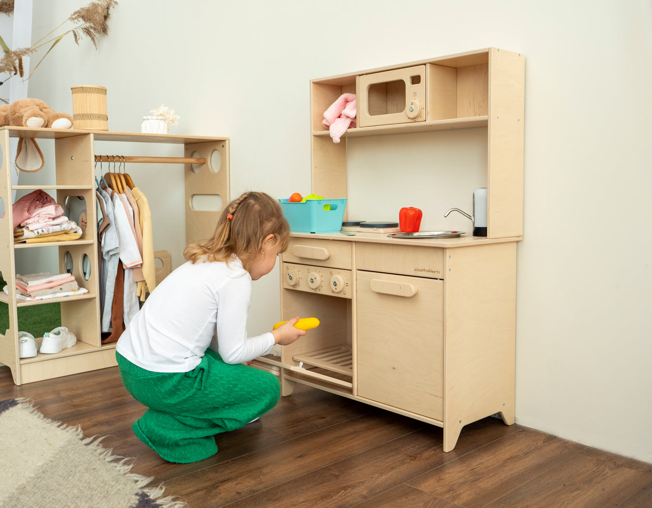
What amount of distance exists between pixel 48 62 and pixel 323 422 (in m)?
4.44

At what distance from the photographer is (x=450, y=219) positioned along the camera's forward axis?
235 cm

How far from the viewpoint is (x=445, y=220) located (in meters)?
2.37

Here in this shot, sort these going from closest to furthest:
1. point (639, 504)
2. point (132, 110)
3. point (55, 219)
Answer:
point (639, 504) < point (55, 219) < point (132, 110)

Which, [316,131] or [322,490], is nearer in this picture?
[322,490]

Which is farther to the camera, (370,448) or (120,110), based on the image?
(120,110)

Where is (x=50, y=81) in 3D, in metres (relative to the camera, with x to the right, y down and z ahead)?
(-2.39, -1.50, 5.15)

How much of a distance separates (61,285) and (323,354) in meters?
1.34

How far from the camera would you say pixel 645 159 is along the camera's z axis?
1.81 meters

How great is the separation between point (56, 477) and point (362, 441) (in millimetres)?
966

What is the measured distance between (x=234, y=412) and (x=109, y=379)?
1.10 meters

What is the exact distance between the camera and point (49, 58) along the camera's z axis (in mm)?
5148

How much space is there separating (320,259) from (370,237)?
27 centimetres

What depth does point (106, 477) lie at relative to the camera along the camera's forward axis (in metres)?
1.76

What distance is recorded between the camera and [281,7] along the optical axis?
302 cm

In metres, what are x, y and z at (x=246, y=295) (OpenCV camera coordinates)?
(-0.24, 0.13, 1.82)

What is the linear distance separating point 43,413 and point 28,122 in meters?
1.34

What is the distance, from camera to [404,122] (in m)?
2.19

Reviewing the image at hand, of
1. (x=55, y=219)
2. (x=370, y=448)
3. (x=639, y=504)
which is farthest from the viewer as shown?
(x=55, y=219)

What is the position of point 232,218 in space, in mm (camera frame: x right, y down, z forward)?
(-297, -113, 1882)

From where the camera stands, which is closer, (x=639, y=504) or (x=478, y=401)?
(x=639, y=504)

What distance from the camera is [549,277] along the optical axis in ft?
6.77

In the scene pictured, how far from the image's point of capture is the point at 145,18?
12.8ft
